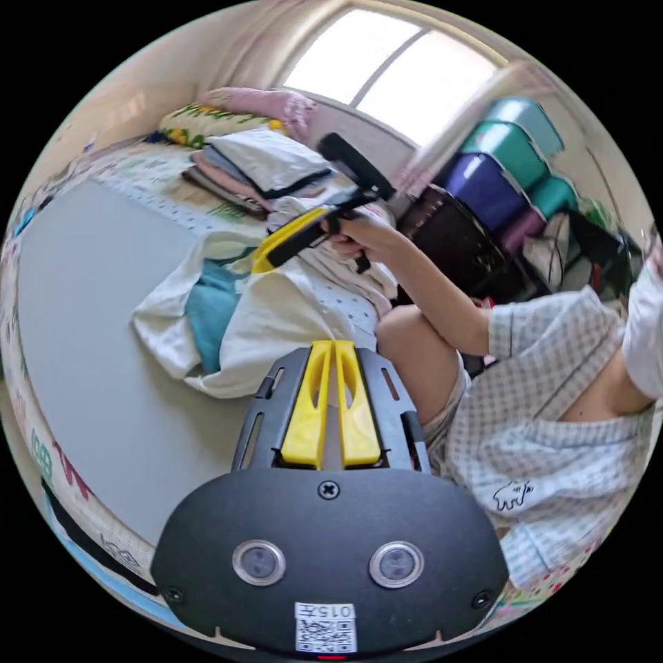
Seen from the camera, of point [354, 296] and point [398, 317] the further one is point [354, 296].
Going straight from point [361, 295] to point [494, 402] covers thirty-six centimetres.
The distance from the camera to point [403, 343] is thirty-six centimetres.
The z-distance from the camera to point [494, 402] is twenty-seven centimetres.
